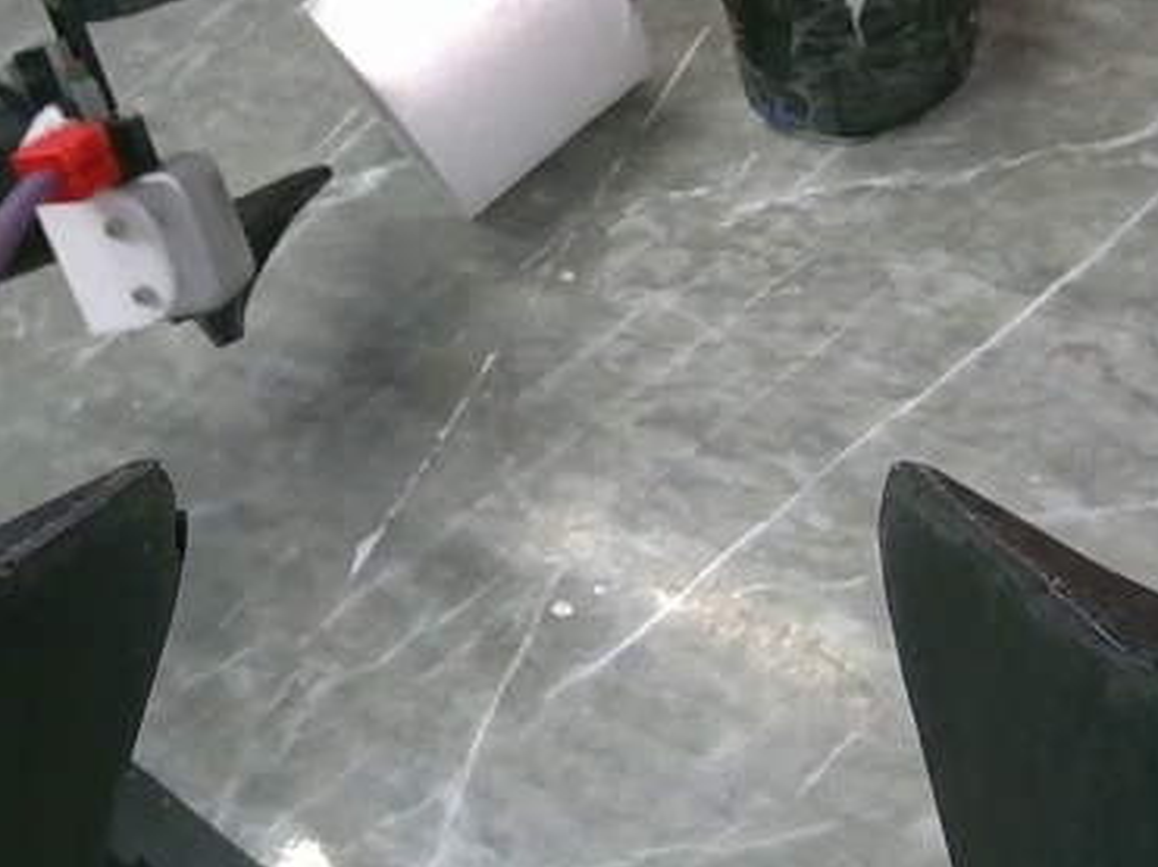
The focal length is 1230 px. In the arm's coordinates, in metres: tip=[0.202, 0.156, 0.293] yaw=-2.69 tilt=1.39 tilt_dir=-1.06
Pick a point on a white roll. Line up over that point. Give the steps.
White roll: pixel (486, 26)
Where the gripper would land: (854, 819)
Error right in the image: about -0.095 m
Error up in the image: about 0.275 m
Image right, in the arm's axes = (cos(yaw), sin(yaw)) = (cos(-2.69), sin(-2.69)) = (-0.900, -0.436)
Image up, in the arm's axes = (-sin(yaw), cos(yaw)) = (0.436, -0.900)
Move = error right * image right + error up * image up = -0.095 * (-0.900, -0.436) + 0.275 * (0.436, -0.900) = (0.205, -0.206) m
New position = tip + move = (0.202, 0.156) + (0.205, -0.206) = (0.407, -0.050) m
Distance to move = sqrt(0.205^2 + (-0.206)^2) = 0.291 m
Lined up to begin with (within 0.02 m)? 0.291 >= 0.02, so no
